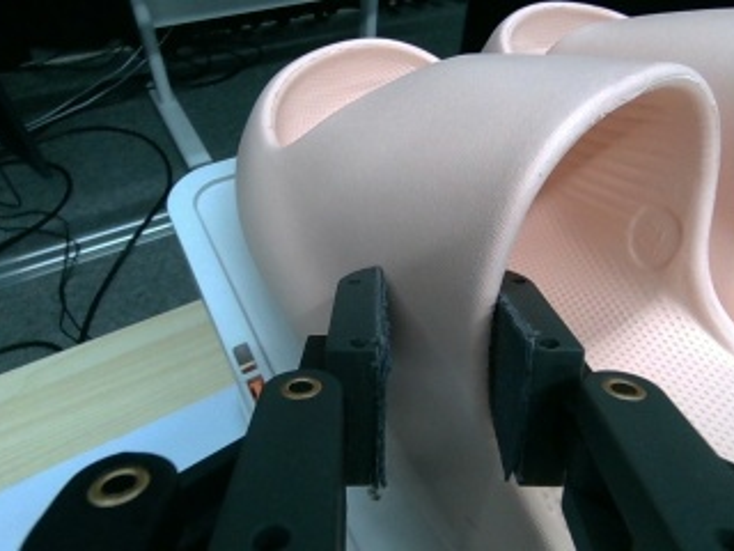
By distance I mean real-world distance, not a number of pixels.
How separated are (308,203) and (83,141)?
5.431ft

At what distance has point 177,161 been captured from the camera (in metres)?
1.48

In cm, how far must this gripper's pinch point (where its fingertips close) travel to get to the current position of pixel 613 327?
5.6

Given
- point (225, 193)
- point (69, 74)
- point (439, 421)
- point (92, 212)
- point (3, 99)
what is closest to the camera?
point (439, 421)

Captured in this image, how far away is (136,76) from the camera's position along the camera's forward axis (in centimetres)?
172.5

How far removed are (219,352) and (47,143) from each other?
1.49m

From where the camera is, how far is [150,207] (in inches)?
53.79

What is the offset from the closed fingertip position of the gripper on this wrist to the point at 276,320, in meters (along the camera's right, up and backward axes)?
(-0.042, -0.006, -0.039)

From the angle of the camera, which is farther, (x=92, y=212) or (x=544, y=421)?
(x=92, y=212)

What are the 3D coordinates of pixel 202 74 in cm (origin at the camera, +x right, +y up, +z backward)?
(-57.6, 70.9, -177.7)

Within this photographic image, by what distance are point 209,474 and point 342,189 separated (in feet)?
0.26

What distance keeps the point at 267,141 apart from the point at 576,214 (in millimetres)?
107

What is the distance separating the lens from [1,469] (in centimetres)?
30.9

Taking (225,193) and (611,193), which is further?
(225,193)

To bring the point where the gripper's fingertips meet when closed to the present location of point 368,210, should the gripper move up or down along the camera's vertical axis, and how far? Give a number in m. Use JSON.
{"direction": "up", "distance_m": 0.022}

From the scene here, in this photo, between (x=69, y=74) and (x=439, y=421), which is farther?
(x=69, y=74)

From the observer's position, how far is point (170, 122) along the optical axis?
1.55m

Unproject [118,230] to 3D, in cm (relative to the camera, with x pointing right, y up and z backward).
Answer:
(-64.2, 11.6, -131.2)

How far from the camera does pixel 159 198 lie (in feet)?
4.55

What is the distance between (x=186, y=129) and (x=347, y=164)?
1.56m

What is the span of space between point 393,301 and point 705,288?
8.3 centimetres

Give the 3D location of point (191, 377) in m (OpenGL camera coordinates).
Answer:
(-0.121, -0.071, -0.351)

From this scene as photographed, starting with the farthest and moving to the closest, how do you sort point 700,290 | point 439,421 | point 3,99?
1. point 3,99
2. point 700,290
3. point 439,421

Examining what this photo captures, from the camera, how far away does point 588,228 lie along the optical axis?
0.476 ft

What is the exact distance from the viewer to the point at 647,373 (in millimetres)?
121

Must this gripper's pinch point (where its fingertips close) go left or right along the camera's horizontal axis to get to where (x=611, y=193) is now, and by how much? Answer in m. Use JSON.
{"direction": "right", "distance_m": 0.054}

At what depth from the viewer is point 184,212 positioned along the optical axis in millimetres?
183
